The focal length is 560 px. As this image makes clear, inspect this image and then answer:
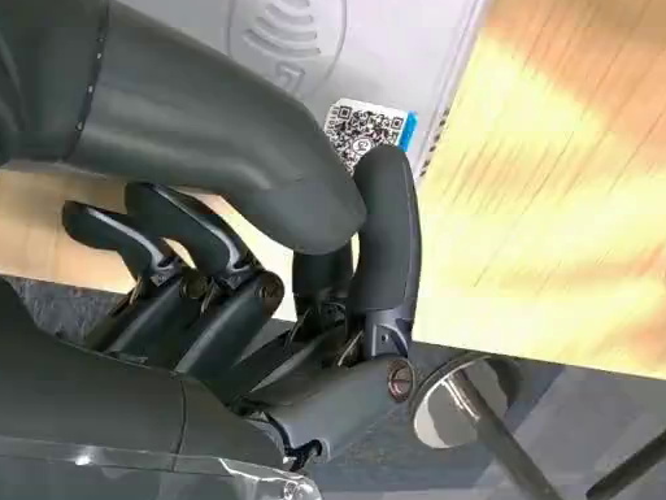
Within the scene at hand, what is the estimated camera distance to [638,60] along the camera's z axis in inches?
7.96

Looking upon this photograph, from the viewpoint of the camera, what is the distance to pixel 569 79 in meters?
0.195

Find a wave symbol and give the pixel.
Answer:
(325, 11)

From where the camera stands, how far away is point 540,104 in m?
0.195

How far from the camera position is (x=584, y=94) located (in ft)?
0.660

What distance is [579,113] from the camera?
205 mm

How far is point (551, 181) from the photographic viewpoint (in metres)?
0.218
